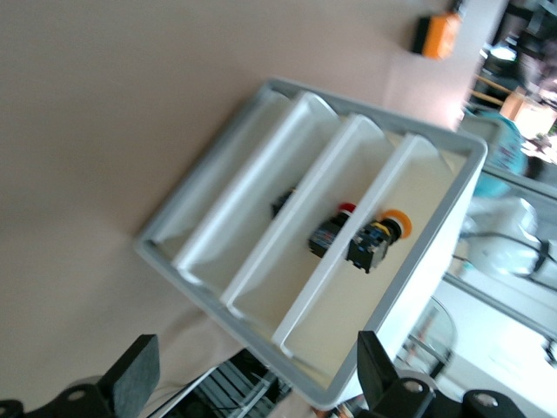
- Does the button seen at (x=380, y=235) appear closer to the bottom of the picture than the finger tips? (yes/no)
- no
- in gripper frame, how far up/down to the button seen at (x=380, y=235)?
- up 23 mm
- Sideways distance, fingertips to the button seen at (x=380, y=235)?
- right 112 mm
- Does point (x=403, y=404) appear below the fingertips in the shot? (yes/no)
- yes
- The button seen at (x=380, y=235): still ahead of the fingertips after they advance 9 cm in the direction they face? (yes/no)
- yes
